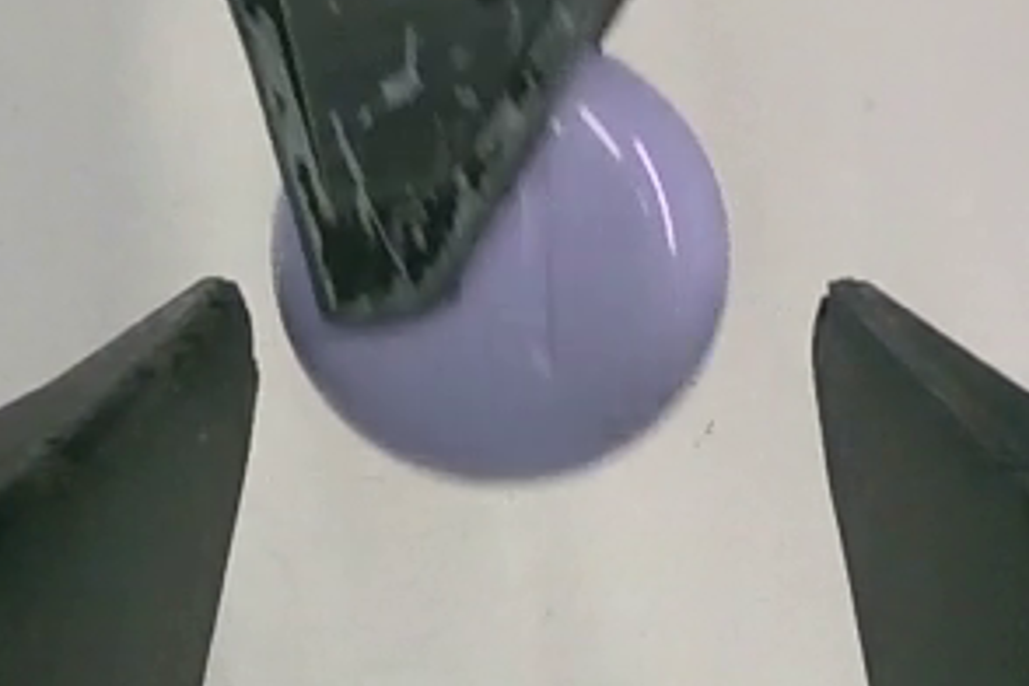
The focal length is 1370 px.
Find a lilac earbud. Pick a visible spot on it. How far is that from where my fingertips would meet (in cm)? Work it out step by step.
Where the fingertips would meet: at (538, 311), depth ≈ 14.9 cm
Lilac earbud: at (572, 330), depth ≈ 13.8 cm
Forward = object depth - fingertip depth = 13.8 - 14.9 = -1.1 cm
Right of the fingertips ≈ 0.4 cm
Down from the fingertips ≈ 0.1 cm
Straight-line distance = √(forward² + right² + down²) = √((-1.1)² + 0.4² + 0.1²) = 1.2 cm
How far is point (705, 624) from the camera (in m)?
0.438
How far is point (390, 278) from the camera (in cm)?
13.5
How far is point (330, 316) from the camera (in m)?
0.137
